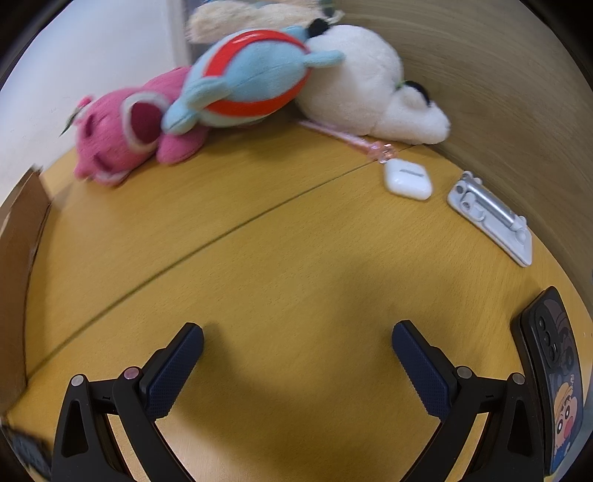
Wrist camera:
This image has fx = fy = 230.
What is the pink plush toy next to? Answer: The blue plush toy
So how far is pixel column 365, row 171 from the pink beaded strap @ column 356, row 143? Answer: About 4.8 cm.
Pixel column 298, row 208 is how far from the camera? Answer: About 17.0 cm.
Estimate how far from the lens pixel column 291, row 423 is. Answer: About 9.2 cm.
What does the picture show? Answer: A gripper's two fingers reach over a yellowish wooden table with plush toys, a white case on a pink strap, a metal clip and a phone around its edges.
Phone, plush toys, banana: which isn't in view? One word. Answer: Banana
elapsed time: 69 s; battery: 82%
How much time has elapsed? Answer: 69 seconds
